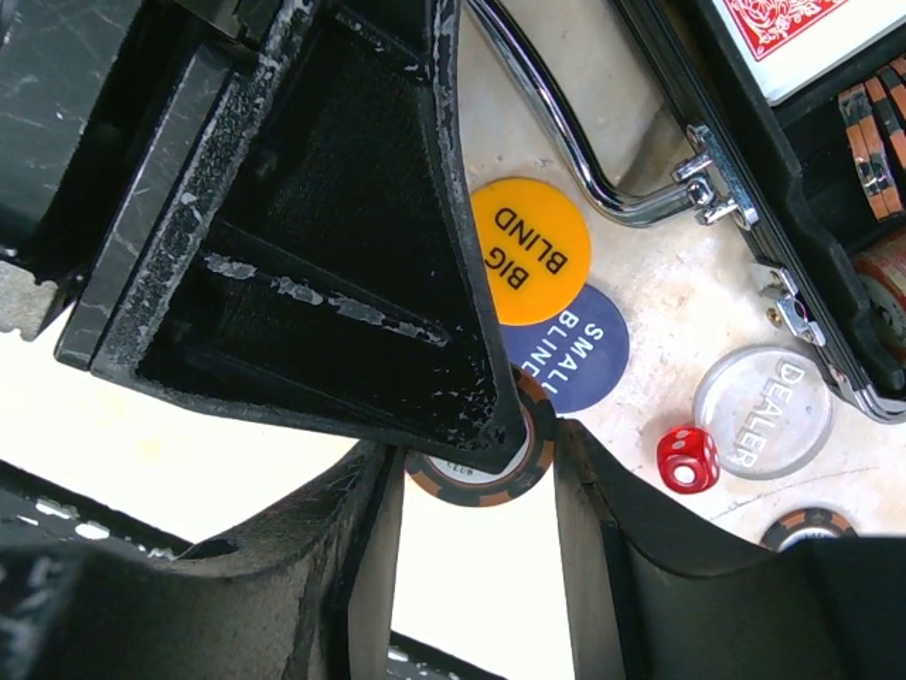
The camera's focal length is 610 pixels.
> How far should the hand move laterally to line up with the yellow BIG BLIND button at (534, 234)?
right by 1.5 cm
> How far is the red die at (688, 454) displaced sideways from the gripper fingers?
right by 6.8 cm
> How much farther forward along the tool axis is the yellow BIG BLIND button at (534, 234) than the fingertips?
7.9 cm
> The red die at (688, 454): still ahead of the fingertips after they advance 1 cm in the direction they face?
yes
